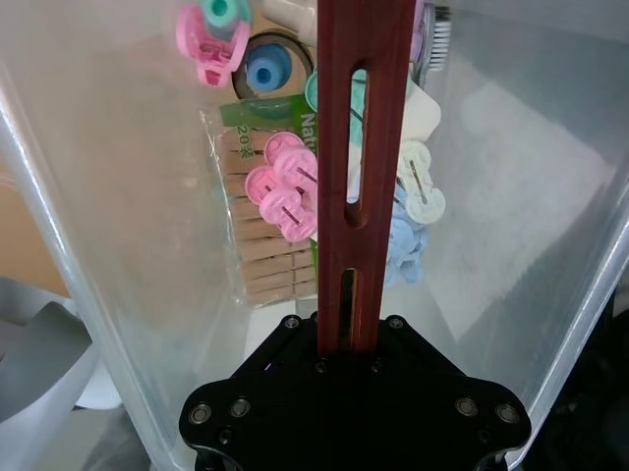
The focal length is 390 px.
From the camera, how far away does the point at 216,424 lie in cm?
10.6

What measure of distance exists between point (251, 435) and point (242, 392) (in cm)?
1.4

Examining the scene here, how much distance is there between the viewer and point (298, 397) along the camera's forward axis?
0.113 metres

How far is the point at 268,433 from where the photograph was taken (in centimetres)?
10.4

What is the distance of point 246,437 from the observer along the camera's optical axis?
0.103 meters

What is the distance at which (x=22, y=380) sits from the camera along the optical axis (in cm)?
47.5

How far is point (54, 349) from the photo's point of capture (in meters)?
0.506

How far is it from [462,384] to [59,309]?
0.593 m

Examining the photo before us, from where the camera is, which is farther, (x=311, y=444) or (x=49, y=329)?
(x=49, y=329)

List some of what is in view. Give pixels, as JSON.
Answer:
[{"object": "long red-brown wooden handle", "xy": [364, 118]}]

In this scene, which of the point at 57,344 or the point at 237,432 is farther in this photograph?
the point at 57,344

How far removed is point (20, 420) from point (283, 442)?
0.546 meters

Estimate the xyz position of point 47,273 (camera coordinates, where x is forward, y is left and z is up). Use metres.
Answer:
(0.479, 0.332, -0.046)

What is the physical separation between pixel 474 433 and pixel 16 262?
550 millimetres

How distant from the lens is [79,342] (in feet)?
1.742

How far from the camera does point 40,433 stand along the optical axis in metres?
0.526

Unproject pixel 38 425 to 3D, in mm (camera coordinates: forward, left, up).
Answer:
(510, 366, -253)
